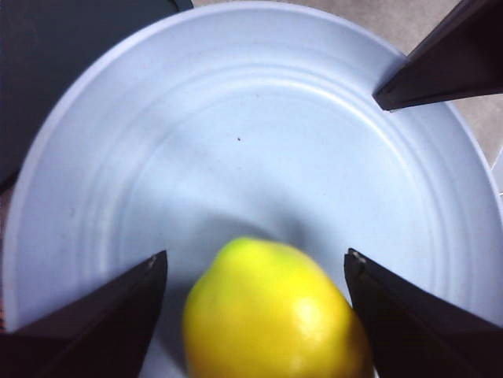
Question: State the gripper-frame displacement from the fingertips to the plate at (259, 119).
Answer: right by 0.1 cm, up by 4.4 cm, forward by 5.5 cm

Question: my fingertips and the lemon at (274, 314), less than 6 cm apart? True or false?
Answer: true

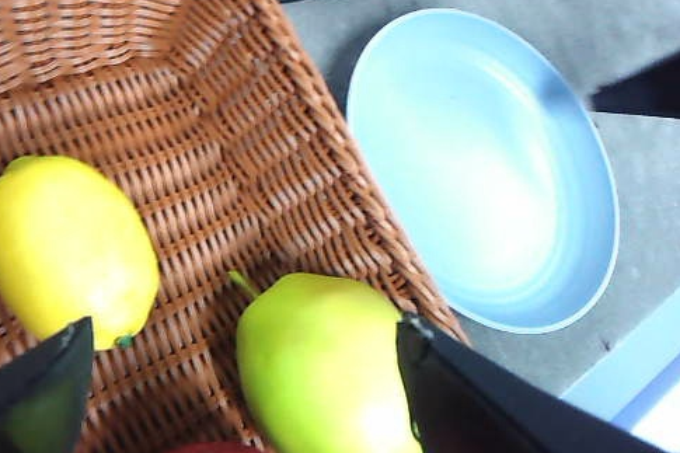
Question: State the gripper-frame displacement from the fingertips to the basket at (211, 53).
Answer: left by 1.8 cm, up by 3.3 cm, forward by 20.5 cm

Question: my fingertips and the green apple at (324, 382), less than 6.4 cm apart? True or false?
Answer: false

